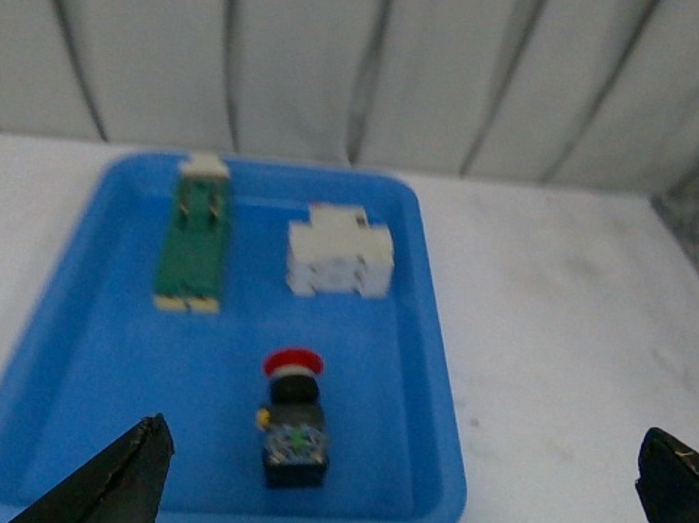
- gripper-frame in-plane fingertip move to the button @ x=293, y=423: Left: 3 centimeters, down: 14 centimeters
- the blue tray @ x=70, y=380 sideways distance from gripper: Left: 18 centimeters
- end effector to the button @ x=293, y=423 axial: 15 centimeters
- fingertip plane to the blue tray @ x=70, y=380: 21 centimeters
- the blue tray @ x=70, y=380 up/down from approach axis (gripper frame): Down: 15 centimeters
